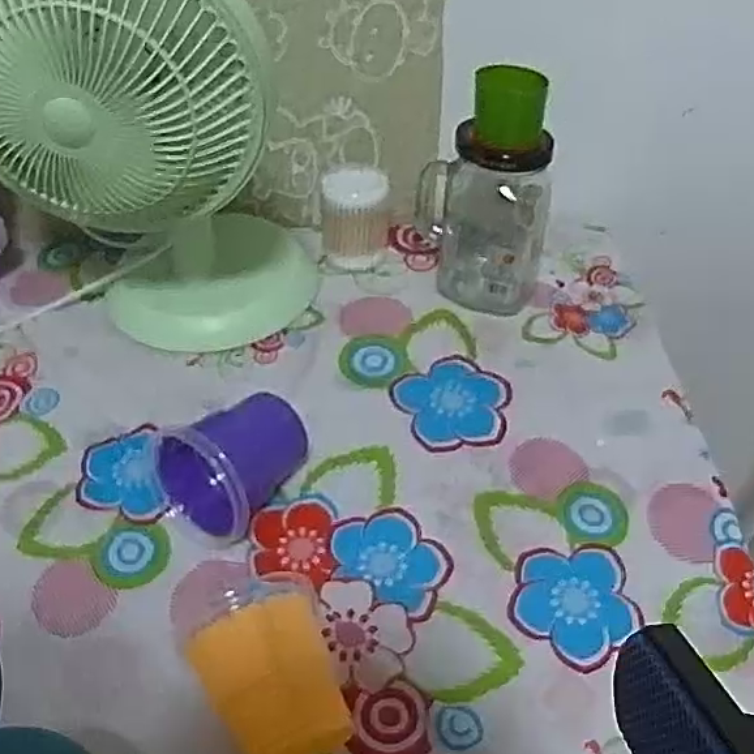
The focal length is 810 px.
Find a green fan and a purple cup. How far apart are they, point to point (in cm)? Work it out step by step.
Green fan: at (105, 68), depth ≈ 39.8 cm
Purple cup: at (221, 467), depth ≈ 43.0 cm
Difference in the image plane ≈ 22.5 cm
Depth difference = 43.0 - 39.8 = 3.2 cm
Straight-line distance = sqrt(difference in the image plane^2 + depth difference^2) = sqrt(22.5^2 + 3.2^2) = 22.7 cm
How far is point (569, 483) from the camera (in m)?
0.498
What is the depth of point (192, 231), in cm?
60.6
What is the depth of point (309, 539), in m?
0.477
